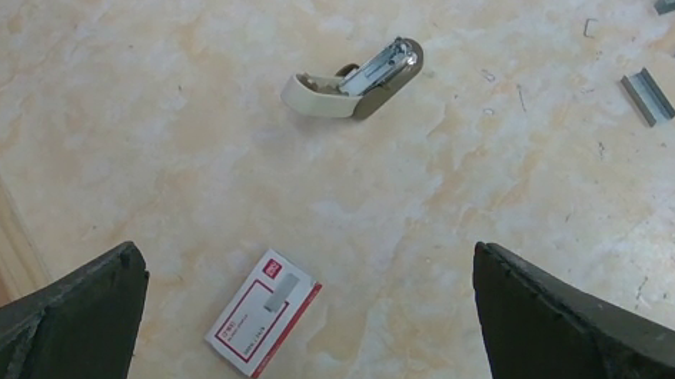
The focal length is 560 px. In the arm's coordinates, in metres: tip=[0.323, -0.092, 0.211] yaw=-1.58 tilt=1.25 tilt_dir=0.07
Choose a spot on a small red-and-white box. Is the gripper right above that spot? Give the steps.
Small red-and-white box: at (256, 322)
Where the gripper would land: (399, 335)
Gap right in the picture ≈ -0.082 m
Gap up in the picture ≈ 0.007 m
Picture right, in the arm's axes = (cos(yaw), sin(yaw)) = (cos(-1.58), sin(-1.58)) = (-0.009, -1.000)
Picture up, in the arm's axes = (-sin(yaw), cos(yaw)) = (1.000, -0.009)
Move = gap right × picture right + gap up × picture up = -0.082 × (-0.009, -1.000) + 0.007 × (1.000, -0.009) = (0.008, 0.082) m
New position = tip + move = (0.323, -0.092) + (0.008, 0.082) = (0.331, -0.010) m
Distance to move = √(0.008² + 0.082²) = 0.082 m
Lined up (within 0.02 m)? 0.082 ≥ 0.02, so no
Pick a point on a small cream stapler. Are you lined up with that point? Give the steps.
Small cream stapler: at (358, 89)
Where the gripper would land: (399, 335)
Gap right in the picture ≈ -0.013 m
Gap up in the picture ≈ 0.148 m
Picture right, in the arm's axes = (cos(yaw), sin(yaw)) = (cos(-1.58), sin(-1.58)) = (-0.009, -1.000)
Picture up, in the arm's axes = (-sin(yaw), cos(yaw)) = (1.000, -0.009)
Move = gap right × picture right + gap up × picture up = -0.013 × (-0.009, -1.000) + 0.148 × (1.000, -0.009) = (0.148, 0.012) m
New position = tip + move = (0.323, -0.092) + (0.148, 0.012) = (0.471, -0.080) m
Distance to move = √(0.148² + 0.012²) = 0.148 m
Lined up (within 0.02 m)? 0.148 ≥ 0.02, so no
